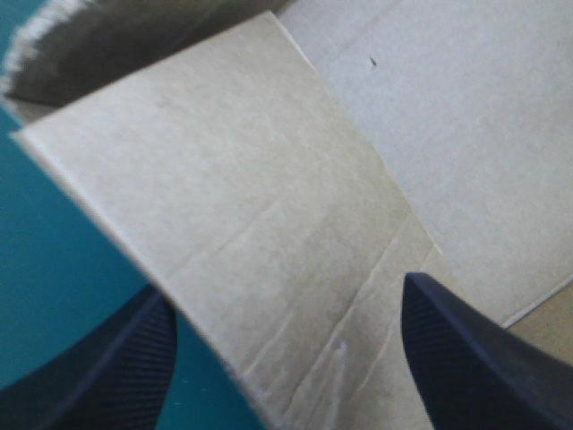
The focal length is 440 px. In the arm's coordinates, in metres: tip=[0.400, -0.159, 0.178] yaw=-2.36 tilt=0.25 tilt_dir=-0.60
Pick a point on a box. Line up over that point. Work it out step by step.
Box: pixel (252, 206)
Going straight down, the gripper lands at: (289, 304)
Error right in the picture ≈ -0.010 m
Error up in the picture ≈ 0.027 m
Picture right, in the arm's axes = (cos(yaw), sin(yaw)) = (cos(-2.36), sin(-2.36)) = (-0.710, -0.704)
Picture up, in the arm's axes = (-sin(yaw), cos(yaw)) = (0.704, -0.710)
Move = error right × picture right + error up × picture up = -0.010 × (-0.710, -0.704) + 0.027 × (0.704, -0.710) = (0.026, -0.012) m
Goal = tip + move = (0.400, -0.159) + (0.026, -0.012) = (0.426, -0.171) m
Distance to move = √(0.026² + (-0.012)²) = 0.029 m
Already lined up (within 0.02 m)? 0.029 ≥ 0.02, so no
